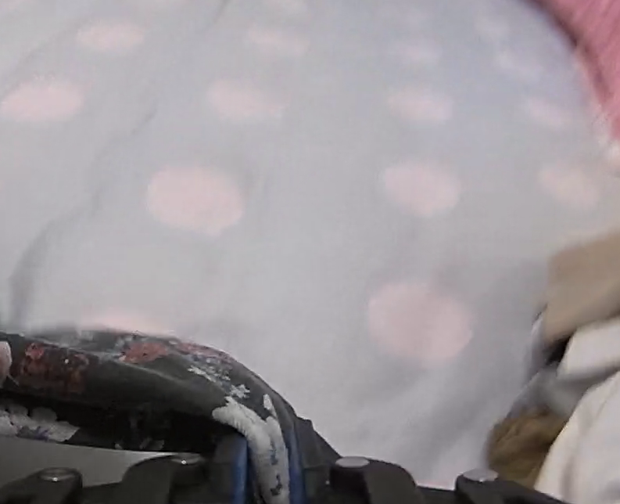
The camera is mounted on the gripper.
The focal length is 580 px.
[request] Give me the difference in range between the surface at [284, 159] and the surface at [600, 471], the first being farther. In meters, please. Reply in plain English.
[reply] I'd say 0.22 m.
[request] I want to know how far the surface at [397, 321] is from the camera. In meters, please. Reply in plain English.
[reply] Its depth is about 0.36 m.
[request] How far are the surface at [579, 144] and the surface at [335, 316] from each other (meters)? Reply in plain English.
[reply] Around 0.42 m.
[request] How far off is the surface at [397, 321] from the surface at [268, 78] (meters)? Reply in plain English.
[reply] Roughly 0.30 m.
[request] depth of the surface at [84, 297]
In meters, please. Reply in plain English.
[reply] 0.32 m from the camera.
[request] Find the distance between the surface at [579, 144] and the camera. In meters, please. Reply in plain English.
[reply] 0.61 m or so.
